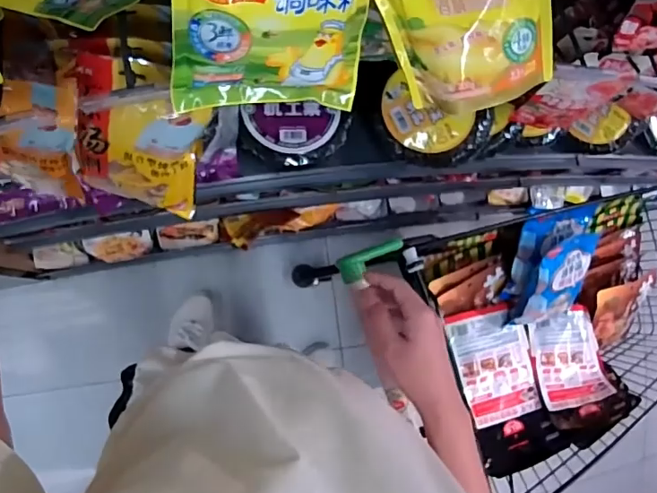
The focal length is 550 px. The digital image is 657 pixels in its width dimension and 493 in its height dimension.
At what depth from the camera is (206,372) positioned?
0.418 meters

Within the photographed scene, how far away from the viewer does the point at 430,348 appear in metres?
0.514

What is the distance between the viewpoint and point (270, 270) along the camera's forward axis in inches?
66.38

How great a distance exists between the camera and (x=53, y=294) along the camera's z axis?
149.7 centimetres

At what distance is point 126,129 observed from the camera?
55.4cm

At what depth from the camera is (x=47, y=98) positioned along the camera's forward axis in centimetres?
50.7

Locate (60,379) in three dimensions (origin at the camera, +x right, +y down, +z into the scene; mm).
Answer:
(-811, 389, 1494)

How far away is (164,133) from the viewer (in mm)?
558

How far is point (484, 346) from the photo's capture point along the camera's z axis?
1.049m

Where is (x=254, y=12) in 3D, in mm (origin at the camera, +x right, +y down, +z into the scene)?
(-41, -154, 334)

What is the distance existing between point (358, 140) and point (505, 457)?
64.3 centimetres

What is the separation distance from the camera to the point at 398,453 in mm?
344

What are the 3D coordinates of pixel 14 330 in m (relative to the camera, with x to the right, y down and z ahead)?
(-0.961, 0.234, 1.484)
